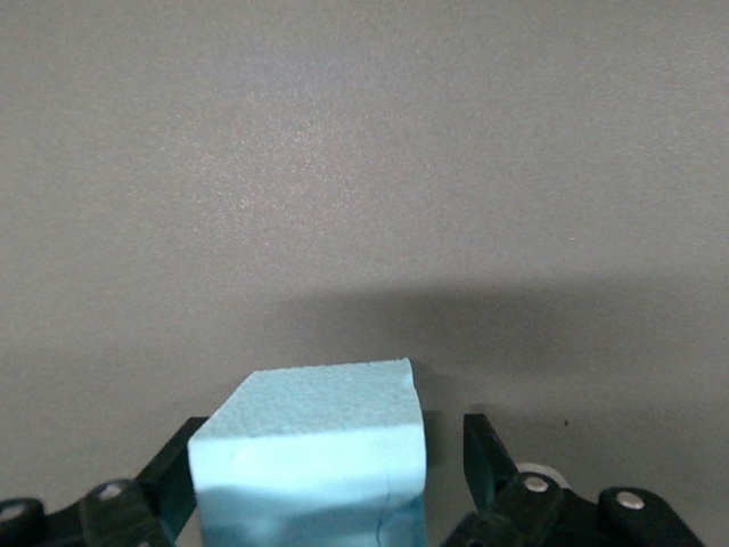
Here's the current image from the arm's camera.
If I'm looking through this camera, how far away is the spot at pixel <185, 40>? around 152mm
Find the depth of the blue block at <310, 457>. around 102mm
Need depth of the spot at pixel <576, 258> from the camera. around 150mm
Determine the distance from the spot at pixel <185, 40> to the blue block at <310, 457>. around 142mm
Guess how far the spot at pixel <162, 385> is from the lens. around 158mm
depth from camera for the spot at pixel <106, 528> around 89mm
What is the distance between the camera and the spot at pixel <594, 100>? around 147mm
